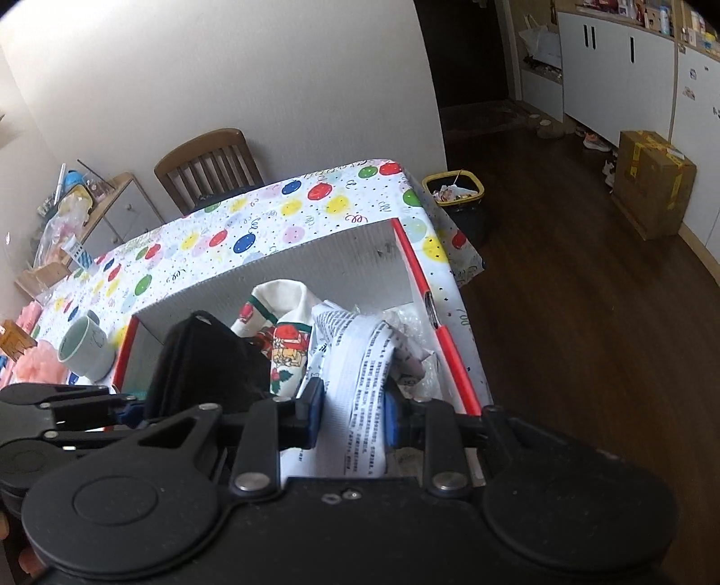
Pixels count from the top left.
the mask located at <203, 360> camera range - 19.1 centimeters.
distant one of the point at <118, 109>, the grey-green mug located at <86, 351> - The point at <118, 109>.
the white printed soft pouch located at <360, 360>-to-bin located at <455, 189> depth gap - 110.9 centimeters.
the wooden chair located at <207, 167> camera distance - 117.0 centimeters.
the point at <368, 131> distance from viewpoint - 116.1 centimeters.
